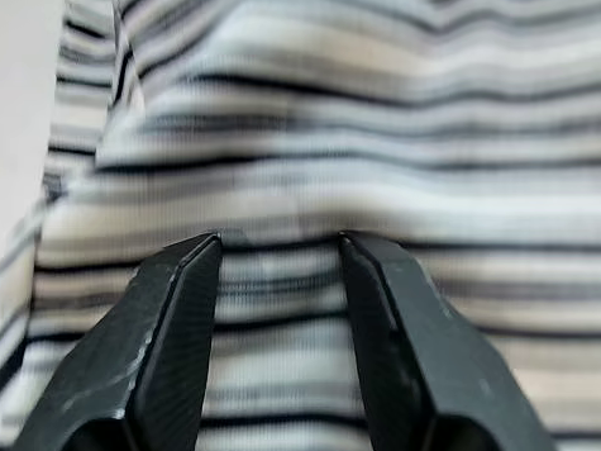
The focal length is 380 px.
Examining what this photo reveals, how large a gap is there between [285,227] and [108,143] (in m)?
0.051

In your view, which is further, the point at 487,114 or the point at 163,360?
the point at 487,114

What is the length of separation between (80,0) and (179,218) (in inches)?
3.58

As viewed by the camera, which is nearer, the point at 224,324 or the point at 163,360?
the point at 163,360

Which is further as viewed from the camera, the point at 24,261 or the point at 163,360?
the point at 24,261

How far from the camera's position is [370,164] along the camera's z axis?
0.098 m

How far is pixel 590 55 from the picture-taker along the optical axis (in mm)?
105

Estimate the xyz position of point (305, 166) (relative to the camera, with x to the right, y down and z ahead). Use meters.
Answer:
(0.001, -0.015, 0.097)

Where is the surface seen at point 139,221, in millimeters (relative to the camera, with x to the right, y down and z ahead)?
(-42, -1, 98)

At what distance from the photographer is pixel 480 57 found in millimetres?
107

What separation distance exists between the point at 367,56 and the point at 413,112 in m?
0.019

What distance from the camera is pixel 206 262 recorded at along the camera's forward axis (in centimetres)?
8.6

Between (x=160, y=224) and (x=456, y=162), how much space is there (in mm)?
78

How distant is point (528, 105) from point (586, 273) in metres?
0.045

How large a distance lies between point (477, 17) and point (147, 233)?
10.9cm

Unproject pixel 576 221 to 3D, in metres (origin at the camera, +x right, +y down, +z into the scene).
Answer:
(0.067, -0.001, 0.097)

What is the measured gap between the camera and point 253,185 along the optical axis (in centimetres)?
9.8

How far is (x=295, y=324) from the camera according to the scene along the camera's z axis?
0.095 m

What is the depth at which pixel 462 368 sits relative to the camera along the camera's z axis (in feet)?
0.186

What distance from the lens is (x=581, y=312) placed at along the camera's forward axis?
0.301 ft

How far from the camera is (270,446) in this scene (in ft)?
0.299
